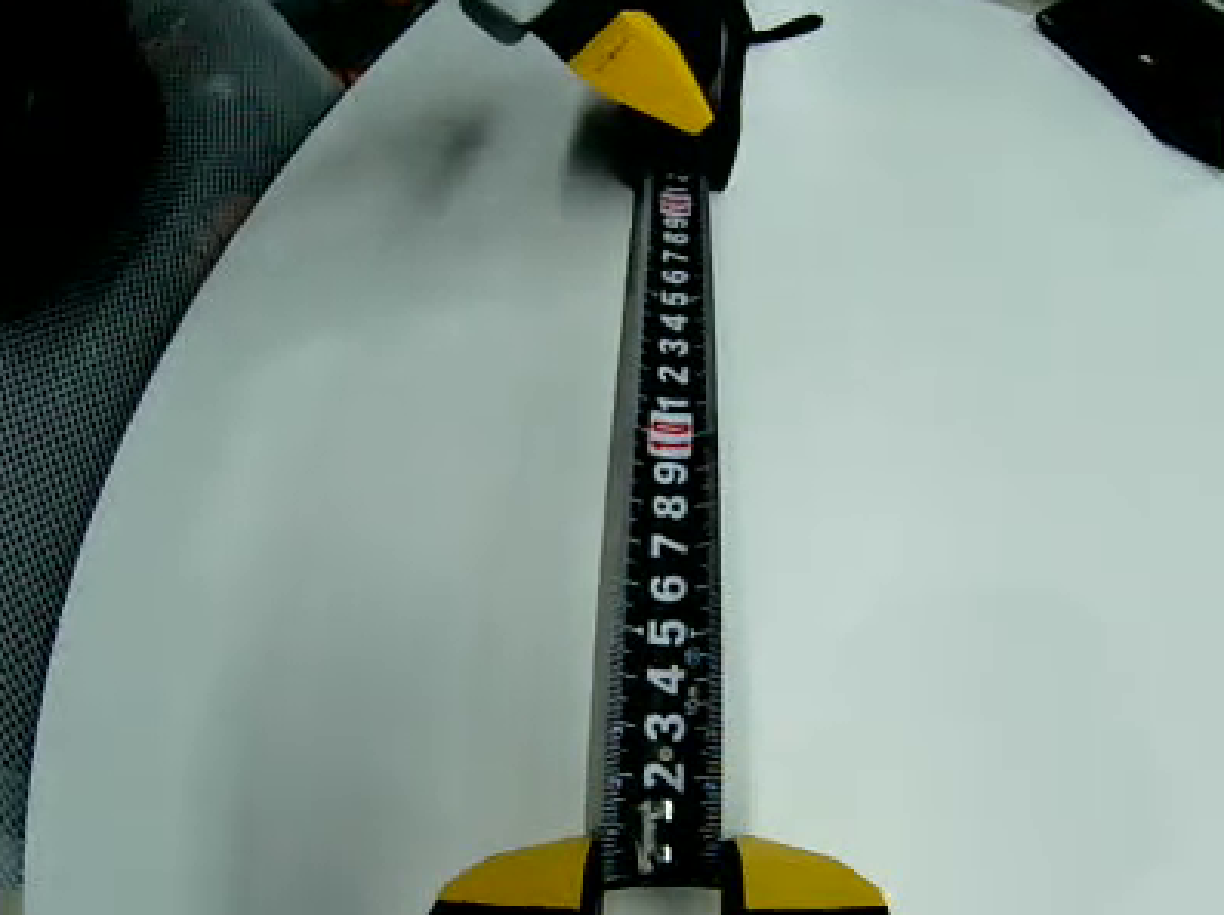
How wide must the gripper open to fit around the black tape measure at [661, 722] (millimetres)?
About 20 millimetres, judging by the image.
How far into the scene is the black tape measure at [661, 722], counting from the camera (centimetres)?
Somewhere near 11.9 centimetres.
